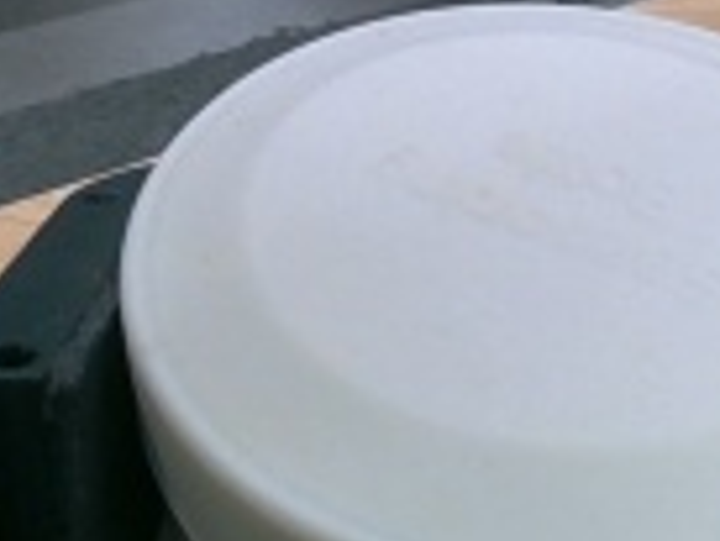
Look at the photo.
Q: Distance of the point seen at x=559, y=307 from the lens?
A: Close to 6.2 cm.
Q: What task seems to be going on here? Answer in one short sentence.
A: The camera is close to a round object, perhaps to handle it, but the exact task isn't clear.
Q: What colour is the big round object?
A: White
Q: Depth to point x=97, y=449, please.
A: Roughly 7.4 cm.
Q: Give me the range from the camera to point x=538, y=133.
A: Roughly 7.3 cm.
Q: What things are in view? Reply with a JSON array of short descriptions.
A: ["round white object with a raised rim", "dark angular object with a small hole", "dark grey flat surface", "light brown surface"]
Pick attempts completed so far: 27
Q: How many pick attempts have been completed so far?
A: 27 pick attempts
